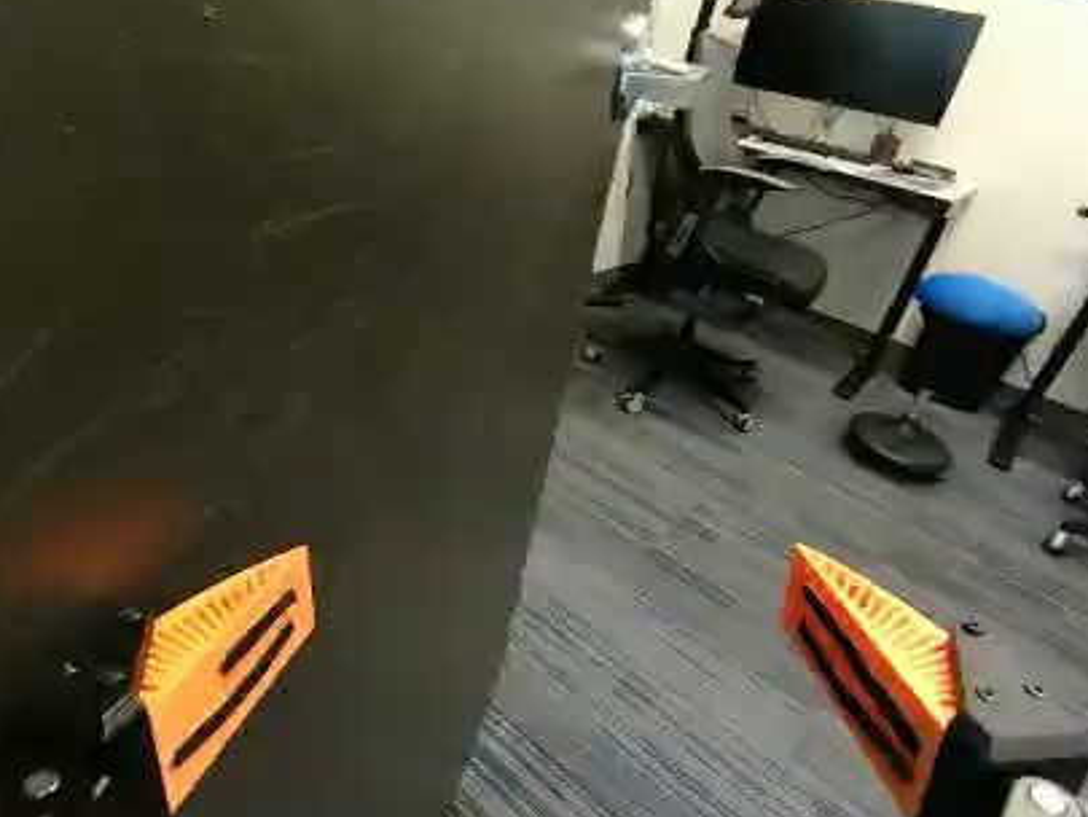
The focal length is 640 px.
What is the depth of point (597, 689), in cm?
118.8
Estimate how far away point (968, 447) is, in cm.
223.9
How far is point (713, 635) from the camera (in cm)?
134.0
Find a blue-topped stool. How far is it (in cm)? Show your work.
Location: (979, 323)
Opposite edges: (897, 473), (993, 280)
Span in pixels = sqrt((993 - 897)**2 + (473 - 280)**2) = 216 px
Real span ~ 60.0 cm
Depth = focal length * real span / span in pixels = 640 * 60.0 / 216 = 177.8 cm
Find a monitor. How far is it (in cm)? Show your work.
Location: (866, 55)
Opposite edges: (748, 29), (964, 72)
Span in pixels = sqrt((964 - 748)**2 + (72 - 29)**2) = 220 px
Real span ~ 78.8 cm
Depth = focal length * real span / span in pixels = 640 * 78.8 / 220 = 229.2 cm
